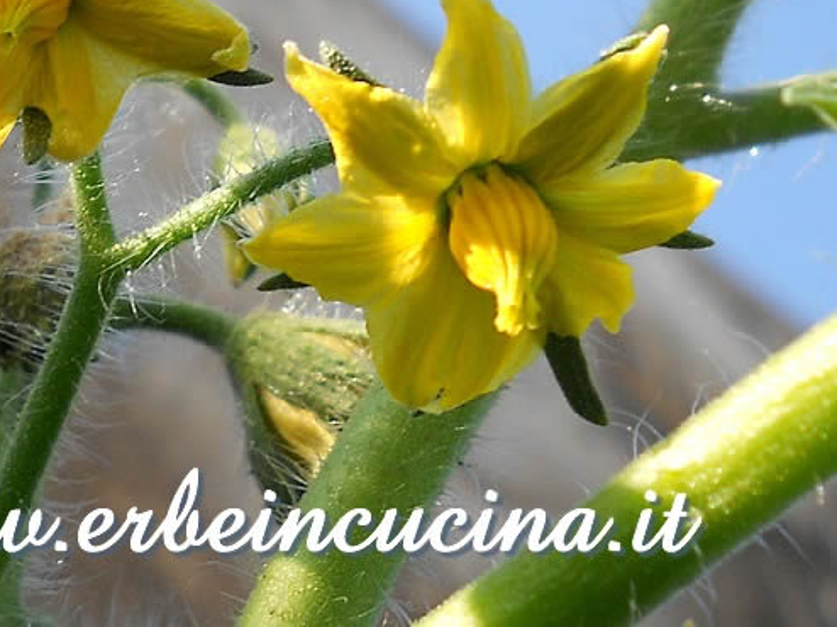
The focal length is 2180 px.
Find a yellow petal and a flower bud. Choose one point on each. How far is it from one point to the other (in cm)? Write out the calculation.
Yellow petal: pixel (478, 77), depth ≈ 10.0 cm
Flower bud: pixel (295, 392), depth ≈ 12.8 cm
Difference in the image plane ≈ 1.9 cm
Depth difference = 12.8 - 10.0 = 2.8 cm
Distance = √(difference in the image plane² + depth difference²) = √(1.9² + 2.8²) = 3.4 cm
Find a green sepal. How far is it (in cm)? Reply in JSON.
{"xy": [575, 377], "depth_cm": 10.2}
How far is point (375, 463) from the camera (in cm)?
11.2
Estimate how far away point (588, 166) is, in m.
0.10
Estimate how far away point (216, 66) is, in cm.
10.0
